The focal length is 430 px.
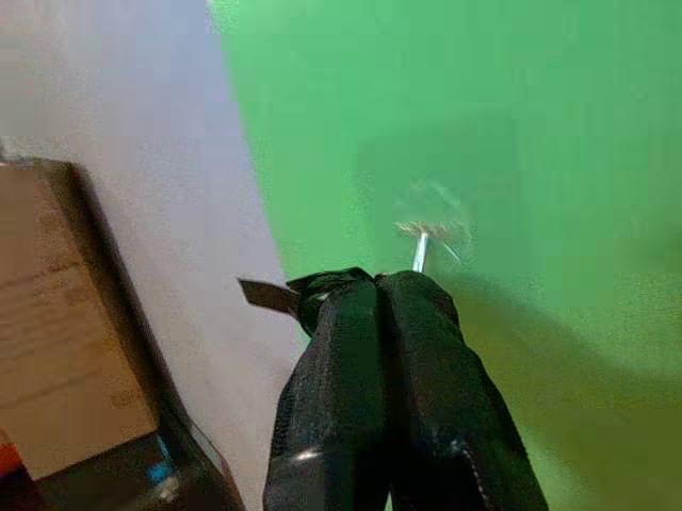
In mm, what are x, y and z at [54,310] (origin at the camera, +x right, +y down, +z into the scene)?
(-372, 79, 561)

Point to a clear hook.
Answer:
(424,229)

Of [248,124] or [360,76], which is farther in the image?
[248,124]

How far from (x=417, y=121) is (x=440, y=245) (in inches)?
1.32

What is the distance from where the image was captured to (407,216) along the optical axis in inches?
4.89

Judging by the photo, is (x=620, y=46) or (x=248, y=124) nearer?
(x=620, y=46)

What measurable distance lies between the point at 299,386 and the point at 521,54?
0.075 metres

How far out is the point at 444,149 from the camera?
106 mm

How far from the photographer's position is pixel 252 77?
0.168m

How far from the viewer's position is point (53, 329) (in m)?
0.564

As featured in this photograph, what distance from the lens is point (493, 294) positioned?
0.110 meters

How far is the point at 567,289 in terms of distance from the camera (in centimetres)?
9.3

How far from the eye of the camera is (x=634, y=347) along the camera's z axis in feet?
0.284

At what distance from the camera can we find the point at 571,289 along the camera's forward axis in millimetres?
93

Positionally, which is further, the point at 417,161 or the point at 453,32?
the point at 417,161

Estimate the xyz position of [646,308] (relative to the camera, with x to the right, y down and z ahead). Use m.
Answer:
(0.059, 0.011, 0.082)

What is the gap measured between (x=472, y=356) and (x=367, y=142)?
0.076 metres
